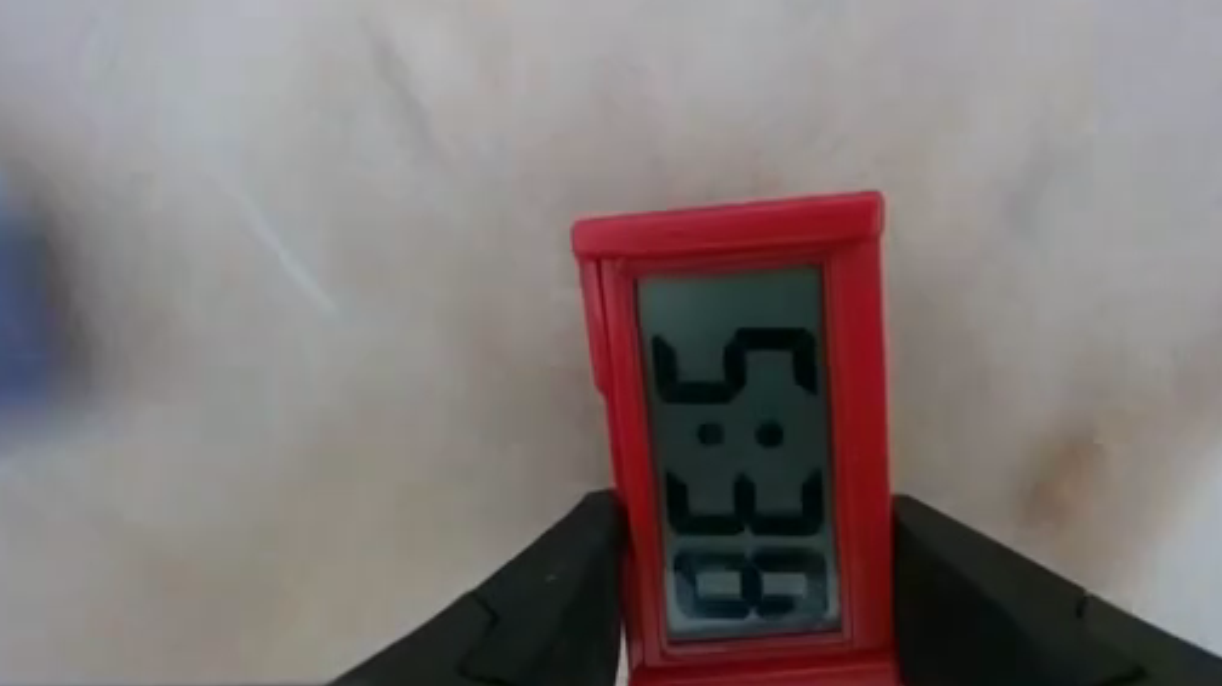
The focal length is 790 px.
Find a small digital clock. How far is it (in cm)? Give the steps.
Position in the image: (735, 447)
Endpoints: (611, 460), (885, 445)
Apparent span = sqrt((885 - 611)^2 + (460 - 445)^2) = 274 px
Physical span: about 3.2 cm
Distance = focal length * physical span / apparent span = 790 * 3.2 / 274 = 9.2 cm
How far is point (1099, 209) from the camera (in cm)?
10.5
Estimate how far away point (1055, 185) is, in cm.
10.5
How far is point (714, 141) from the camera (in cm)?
10.5
